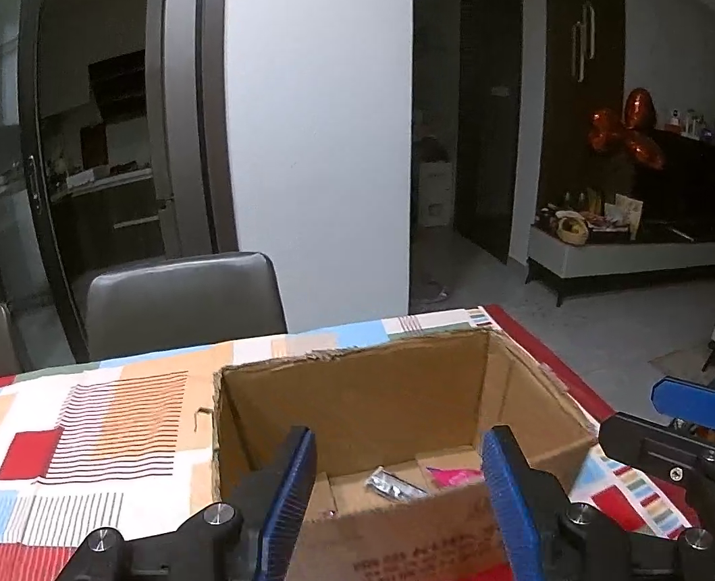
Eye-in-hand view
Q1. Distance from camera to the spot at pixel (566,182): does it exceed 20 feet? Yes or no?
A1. No

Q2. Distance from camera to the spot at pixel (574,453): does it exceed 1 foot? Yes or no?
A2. No

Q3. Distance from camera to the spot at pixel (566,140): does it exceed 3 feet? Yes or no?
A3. Yes

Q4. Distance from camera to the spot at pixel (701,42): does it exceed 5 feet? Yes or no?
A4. Yes

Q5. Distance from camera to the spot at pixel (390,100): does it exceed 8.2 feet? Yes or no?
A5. No

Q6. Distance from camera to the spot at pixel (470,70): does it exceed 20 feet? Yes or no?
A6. No

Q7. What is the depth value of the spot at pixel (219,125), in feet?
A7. 3.8 feet

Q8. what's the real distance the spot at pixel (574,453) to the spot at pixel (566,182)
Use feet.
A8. 8.3 feet

